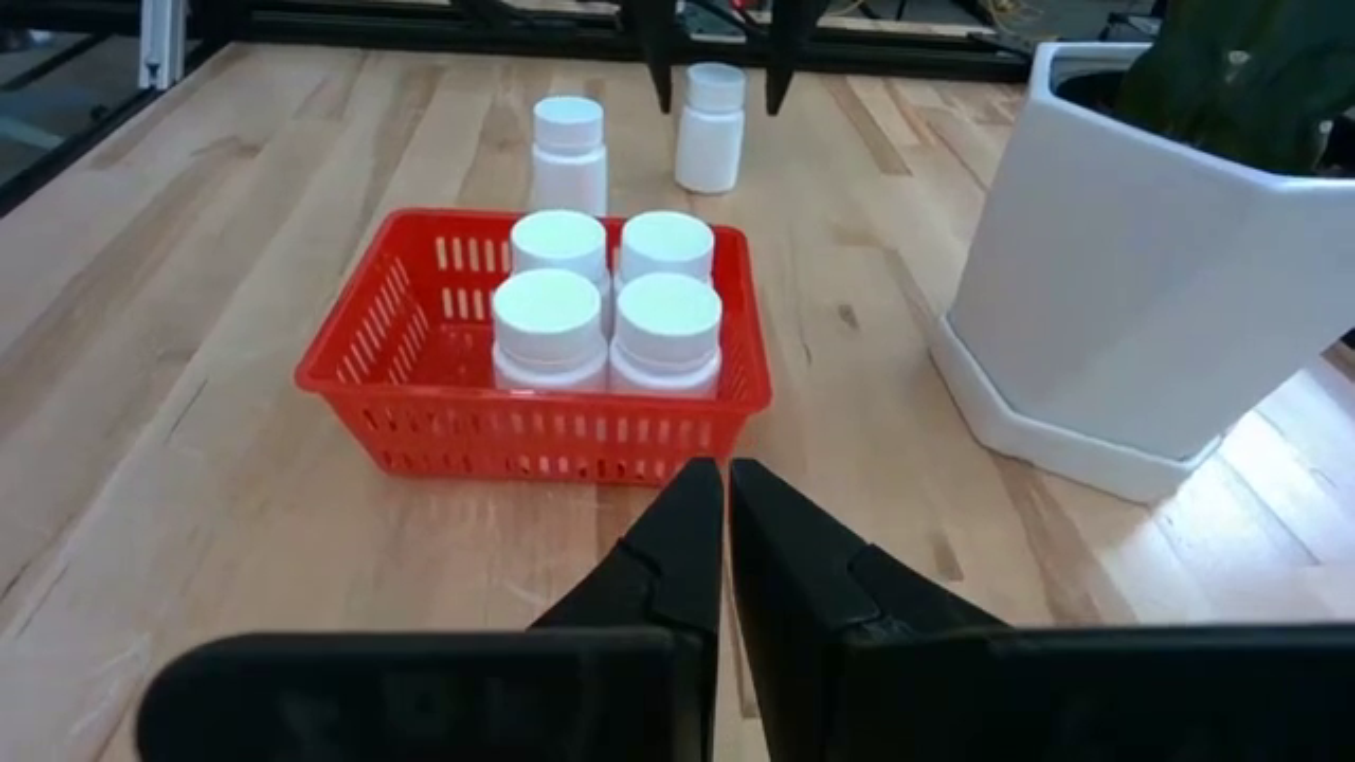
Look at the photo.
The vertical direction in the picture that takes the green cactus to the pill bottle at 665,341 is down.
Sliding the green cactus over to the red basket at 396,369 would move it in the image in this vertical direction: down.
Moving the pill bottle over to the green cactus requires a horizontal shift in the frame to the right.
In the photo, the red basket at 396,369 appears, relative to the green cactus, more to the left.
